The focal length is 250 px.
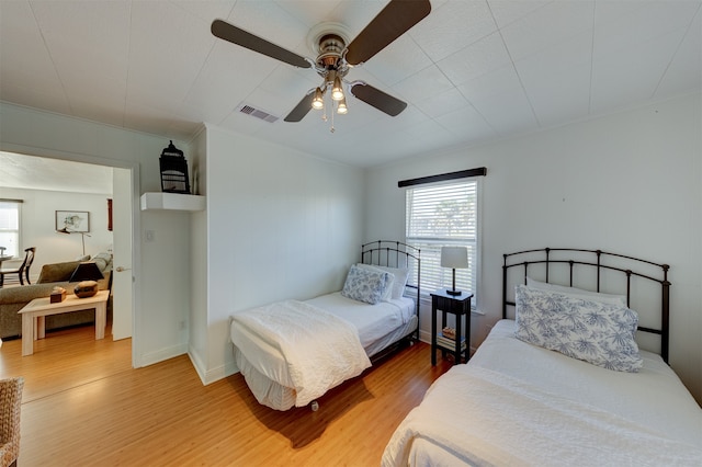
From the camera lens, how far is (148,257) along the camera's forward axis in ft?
8.85

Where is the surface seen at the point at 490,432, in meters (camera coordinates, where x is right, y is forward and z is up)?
(0.61, 1.07, -0.86)

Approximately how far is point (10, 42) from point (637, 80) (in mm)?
3837

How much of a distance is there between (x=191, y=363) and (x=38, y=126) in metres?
2.61

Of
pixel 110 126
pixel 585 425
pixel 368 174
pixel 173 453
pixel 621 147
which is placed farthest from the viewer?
pixel 368 174

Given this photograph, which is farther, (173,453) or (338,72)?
(173,453)

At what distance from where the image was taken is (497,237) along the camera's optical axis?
2744mm

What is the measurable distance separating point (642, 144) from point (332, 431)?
3.34 metres

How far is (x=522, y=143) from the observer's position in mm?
2592

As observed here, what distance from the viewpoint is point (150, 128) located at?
2543 millimetres

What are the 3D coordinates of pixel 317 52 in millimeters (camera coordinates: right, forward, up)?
(-190, 1405, 1029)

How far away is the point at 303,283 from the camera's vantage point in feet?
10.7

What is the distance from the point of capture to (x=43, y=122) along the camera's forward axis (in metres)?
2.16

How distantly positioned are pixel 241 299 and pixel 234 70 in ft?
6.84

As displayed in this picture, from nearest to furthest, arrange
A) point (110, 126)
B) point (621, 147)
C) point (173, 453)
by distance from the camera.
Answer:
point (173, 453)
point (621, 147)
point (110, 126)

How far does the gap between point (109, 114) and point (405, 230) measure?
3.38m

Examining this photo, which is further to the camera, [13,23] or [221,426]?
[221,426]

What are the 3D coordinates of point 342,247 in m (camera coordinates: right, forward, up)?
(-0.13, 3.78, -0.21)

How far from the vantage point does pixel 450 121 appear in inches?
91.5

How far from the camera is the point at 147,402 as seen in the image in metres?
2.13

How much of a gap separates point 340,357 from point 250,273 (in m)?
1.36

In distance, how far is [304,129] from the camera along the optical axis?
2.54 m

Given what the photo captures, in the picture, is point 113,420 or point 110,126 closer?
point 113,420
